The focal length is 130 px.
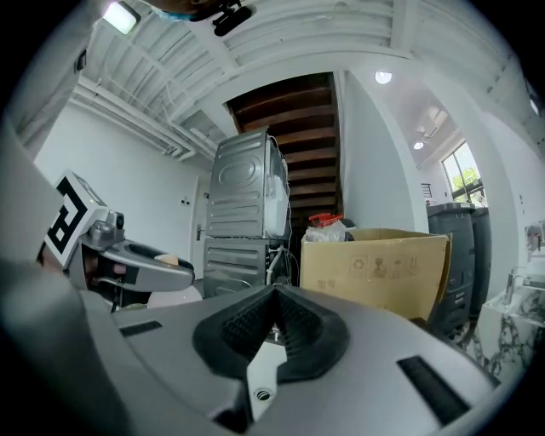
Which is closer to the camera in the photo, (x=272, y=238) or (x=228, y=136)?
(x=272, y=238)

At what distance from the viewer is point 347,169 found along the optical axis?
1496mm

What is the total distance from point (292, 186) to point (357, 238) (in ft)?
5.396

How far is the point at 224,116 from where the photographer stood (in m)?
1.309

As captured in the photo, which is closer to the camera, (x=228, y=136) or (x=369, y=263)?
(x=369, y=263)

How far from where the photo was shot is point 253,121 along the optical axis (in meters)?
1.476

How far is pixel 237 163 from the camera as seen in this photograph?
88.5 cm

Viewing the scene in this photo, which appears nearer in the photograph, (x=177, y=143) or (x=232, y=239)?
(x=232, y=239)

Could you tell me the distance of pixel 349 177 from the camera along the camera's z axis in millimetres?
1488

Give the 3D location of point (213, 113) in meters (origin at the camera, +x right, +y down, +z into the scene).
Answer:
(-0.780, -1.347, 1.247)

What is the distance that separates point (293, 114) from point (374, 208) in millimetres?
1391

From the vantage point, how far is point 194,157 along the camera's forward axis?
7.338ft

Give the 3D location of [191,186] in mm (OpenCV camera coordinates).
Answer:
(-1656, -668, 2224)

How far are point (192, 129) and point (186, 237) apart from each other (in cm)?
180.7

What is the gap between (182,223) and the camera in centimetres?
205.8

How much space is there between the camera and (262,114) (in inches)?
54.02

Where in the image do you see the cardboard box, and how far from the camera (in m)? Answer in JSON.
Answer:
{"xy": [375, 276], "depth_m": 0.303}

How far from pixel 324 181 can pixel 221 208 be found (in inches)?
64.95
